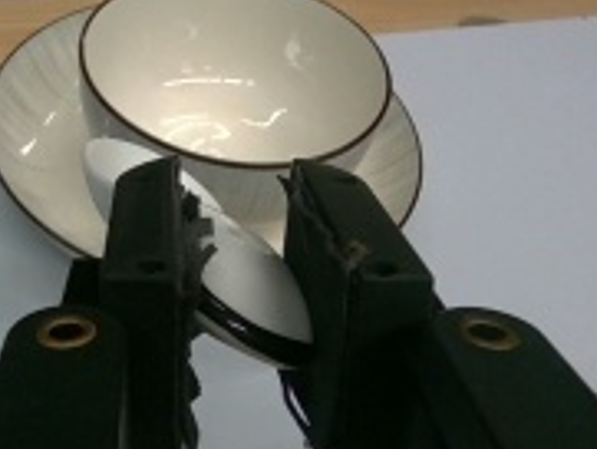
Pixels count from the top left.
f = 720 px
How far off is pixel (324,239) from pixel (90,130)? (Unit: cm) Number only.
17.6
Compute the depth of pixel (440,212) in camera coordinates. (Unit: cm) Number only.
33.6
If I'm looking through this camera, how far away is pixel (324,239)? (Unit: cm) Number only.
9.0
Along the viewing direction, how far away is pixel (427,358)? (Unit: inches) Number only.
3.1
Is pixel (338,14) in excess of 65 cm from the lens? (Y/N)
N
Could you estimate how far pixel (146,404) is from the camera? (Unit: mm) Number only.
77
